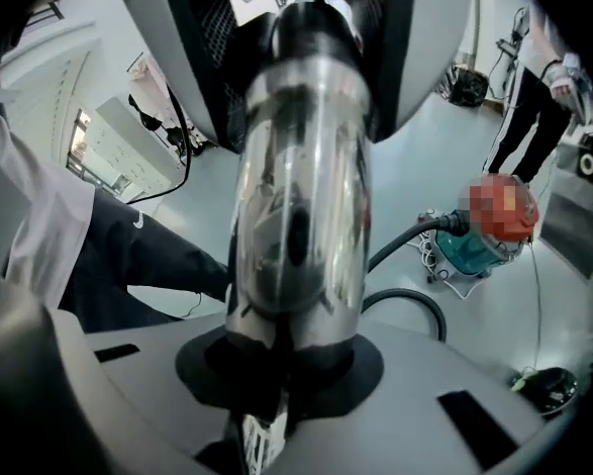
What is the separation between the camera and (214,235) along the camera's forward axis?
102.8 cm

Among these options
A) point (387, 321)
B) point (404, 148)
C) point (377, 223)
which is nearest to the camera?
point (387, 321)

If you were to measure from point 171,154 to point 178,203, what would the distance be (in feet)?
4.657

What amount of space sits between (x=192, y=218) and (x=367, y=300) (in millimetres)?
1447

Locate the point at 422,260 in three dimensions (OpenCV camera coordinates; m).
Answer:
(0.596, 0.110, 0.619)

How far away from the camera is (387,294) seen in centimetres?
60.8

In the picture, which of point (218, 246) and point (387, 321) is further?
point (218, 246)

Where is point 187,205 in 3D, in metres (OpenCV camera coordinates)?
(-1.112, -0.323, 1.322)

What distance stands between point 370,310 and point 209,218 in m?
1.242

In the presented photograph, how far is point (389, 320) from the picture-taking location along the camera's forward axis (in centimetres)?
56.6

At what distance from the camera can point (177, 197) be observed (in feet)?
4.834

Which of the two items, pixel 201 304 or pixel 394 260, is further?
pixel 201 304

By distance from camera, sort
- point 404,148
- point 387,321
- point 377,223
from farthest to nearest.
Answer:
point 404,148 → point 377,223 → point 387,321

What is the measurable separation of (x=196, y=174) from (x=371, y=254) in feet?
6.496

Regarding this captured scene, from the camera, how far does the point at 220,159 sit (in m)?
1.521

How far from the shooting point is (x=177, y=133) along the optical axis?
4.627 ft

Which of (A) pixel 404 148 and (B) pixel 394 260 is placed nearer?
(B) pixel 394 260

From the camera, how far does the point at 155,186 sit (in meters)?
2.047

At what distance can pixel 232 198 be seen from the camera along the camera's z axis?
3.755 ft

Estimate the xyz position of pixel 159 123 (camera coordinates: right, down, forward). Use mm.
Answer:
(-1811, -1530, 1261)

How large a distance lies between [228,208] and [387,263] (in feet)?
3.615

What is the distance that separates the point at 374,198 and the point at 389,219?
6.06 inches

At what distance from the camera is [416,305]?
0.557 meters
